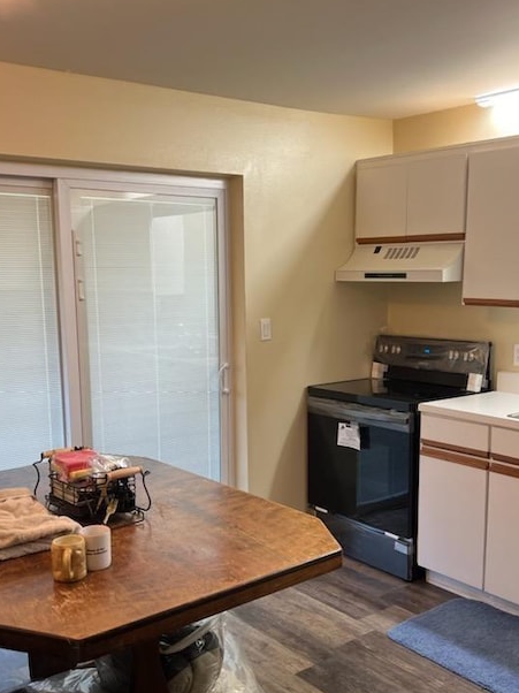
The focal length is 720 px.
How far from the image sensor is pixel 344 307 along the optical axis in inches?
164

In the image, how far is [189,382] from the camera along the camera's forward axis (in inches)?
146

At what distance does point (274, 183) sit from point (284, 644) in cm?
225

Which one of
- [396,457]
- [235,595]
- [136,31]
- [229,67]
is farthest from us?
[396,457]

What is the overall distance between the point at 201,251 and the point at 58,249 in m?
0.78

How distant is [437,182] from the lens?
3.63m

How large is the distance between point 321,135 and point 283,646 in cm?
259

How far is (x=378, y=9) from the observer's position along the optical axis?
7.68 feet

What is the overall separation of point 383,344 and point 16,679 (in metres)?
2.64

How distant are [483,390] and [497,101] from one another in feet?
4.72

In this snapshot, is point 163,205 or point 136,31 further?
point 163,205

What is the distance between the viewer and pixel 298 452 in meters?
4.02

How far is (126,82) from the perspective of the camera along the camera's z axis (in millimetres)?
3197

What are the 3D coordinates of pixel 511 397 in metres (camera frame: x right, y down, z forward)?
(1.26, 0.26, 3.58)

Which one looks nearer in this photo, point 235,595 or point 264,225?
point 235,595

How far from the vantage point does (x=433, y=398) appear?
355 centimetres

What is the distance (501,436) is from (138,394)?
1.70 meters

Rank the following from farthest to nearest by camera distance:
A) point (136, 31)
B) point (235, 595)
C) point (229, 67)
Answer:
point (229, 67) → point (136, 31) → point (235, 595)

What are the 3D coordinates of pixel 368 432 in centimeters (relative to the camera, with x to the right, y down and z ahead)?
(56, 44, 366)

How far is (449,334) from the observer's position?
4042 millimetres

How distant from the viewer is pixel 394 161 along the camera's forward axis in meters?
3.87

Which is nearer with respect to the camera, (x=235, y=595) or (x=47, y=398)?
(x=235, y=595)

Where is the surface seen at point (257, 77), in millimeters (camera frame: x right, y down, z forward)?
(-9, -1147, 3141)
